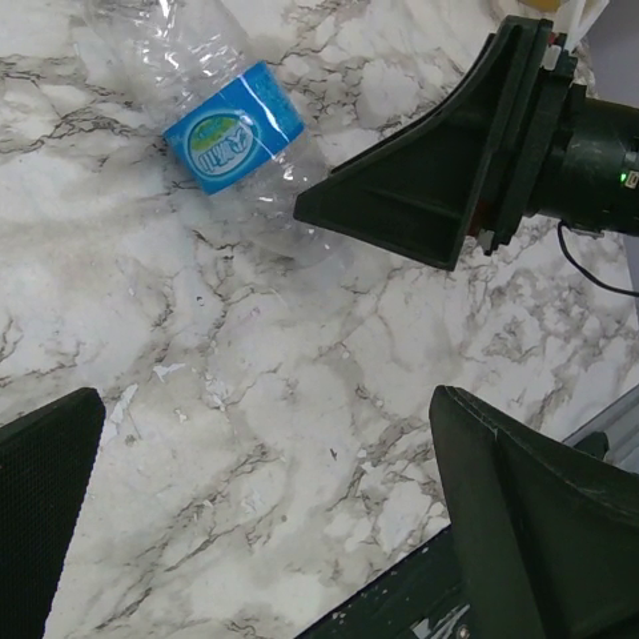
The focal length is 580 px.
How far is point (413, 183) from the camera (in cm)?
25.2
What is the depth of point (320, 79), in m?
0.392
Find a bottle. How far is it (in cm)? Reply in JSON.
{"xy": [211, 99], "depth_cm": 27.4}
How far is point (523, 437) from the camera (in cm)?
10.6
